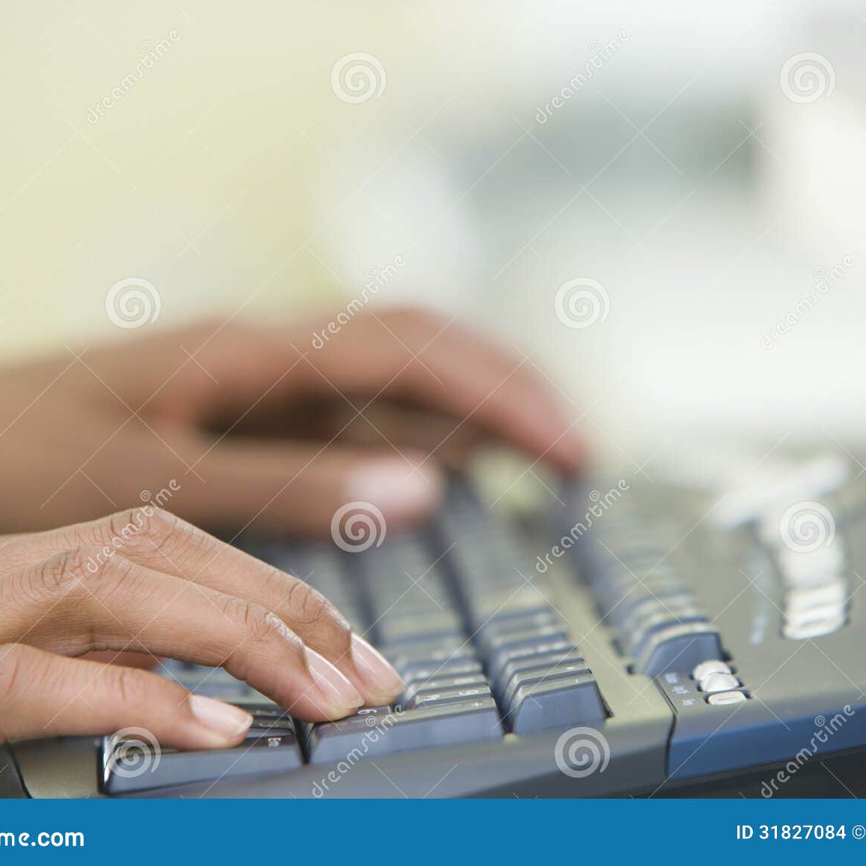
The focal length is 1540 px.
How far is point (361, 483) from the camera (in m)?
0.433
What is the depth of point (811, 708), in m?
0.284
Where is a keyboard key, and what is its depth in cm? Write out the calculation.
Position in the image: (405, 730)
Edges: (307, 744), (498, 718)
Apparent size = sqrt((498 - 307)^2 + (744 - 718)^2) = 193 px
Physical size ≈ 3.6 cm
Distance from the camera = focal length * physical size / apparent size = 1540 * 3.6 / 193 = 28.7 cm
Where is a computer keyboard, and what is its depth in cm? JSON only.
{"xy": [602, 656], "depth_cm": 31.3}
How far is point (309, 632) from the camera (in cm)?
30.3
